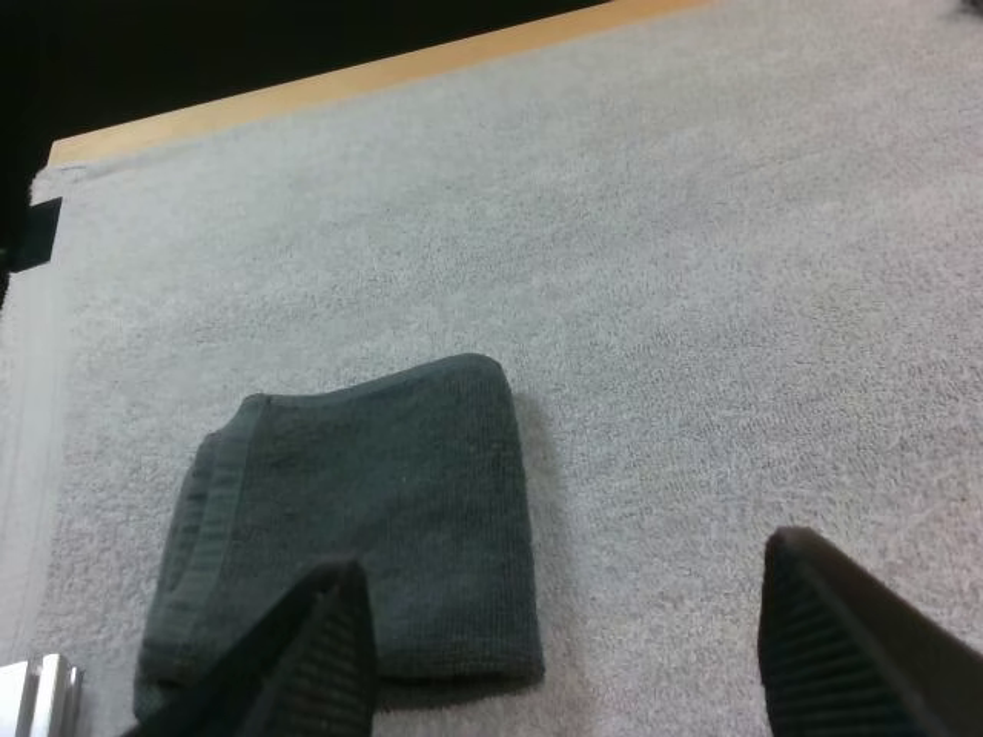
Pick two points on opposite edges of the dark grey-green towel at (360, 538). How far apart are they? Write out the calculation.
Actual size ≈ 12.3 cm
Edge pixels: (164, 558), (527, 522)
Size in pixels = √((527 − 164)² + (558 − 522)²) = 365 px
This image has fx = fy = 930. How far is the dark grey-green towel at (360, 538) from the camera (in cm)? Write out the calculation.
Distance = focal length × actual size ÷ size in pixels = 930 × 12.3 ÷ 365 = 31.3 cm
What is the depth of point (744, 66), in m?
0.491
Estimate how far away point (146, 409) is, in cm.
39.0
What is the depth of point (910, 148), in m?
0.418
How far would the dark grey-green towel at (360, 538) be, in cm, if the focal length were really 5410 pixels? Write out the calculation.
Distance = focal length × actual size ÷ size in pixels = 5410 × 12.3 ÷ 365 = 182.3 cm
